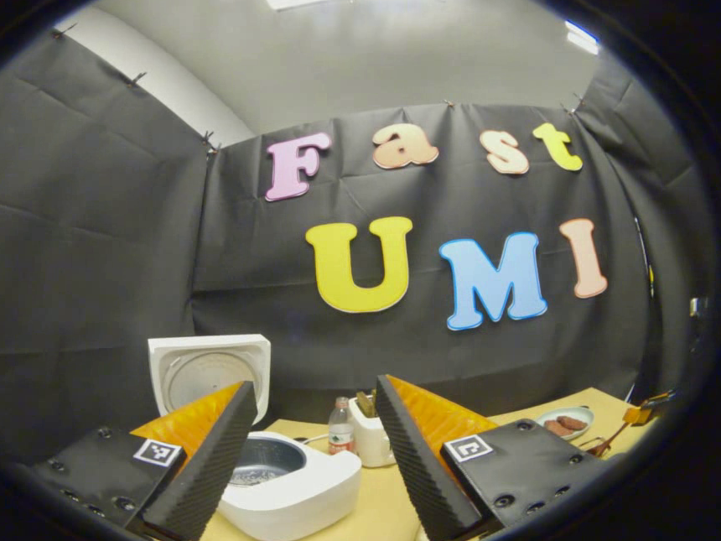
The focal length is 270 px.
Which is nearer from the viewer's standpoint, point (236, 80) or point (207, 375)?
point (207, 375)

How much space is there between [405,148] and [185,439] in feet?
3.619

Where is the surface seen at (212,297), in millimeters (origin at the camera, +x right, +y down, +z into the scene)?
(-568, 124, 918)

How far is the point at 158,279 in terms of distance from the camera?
0.774m

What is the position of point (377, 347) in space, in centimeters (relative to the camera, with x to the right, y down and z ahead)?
(5.8, 26.7, 79.1)

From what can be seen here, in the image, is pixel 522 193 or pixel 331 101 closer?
pixel 522 193

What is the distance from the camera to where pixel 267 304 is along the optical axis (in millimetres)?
880

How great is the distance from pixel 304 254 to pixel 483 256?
1.956 ft

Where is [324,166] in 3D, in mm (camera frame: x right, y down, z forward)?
(-135, -476, 997)

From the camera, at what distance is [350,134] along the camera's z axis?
3.350 feet

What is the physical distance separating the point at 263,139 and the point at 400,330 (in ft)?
3.755

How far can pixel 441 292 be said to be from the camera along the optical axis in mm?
800

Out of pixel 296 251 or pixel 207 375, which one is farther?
pixel 296 251

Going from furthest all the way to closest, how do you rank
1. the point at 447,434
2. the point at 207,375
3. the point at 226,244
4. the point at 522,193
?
the point at 226,244 > the point at 522,193 > the point at 207,375 > the point at 447,434

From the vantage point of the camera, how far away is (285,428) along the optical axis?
770 millimetres

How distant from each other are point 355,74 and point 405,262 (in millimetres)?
2461

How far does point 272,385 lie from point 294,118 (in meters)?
3.185

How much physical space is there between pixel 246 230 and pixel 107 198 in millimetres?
567

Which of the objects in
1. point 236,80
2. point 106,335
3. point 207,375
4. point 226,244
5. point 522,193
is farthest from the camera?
point 236,80

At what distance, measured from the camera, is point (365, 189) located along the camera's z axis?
3.040 ft

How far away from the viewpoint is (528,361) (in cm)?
68.0

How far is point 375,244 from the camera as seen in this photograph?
869 mm

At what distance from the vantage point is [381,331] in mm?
801
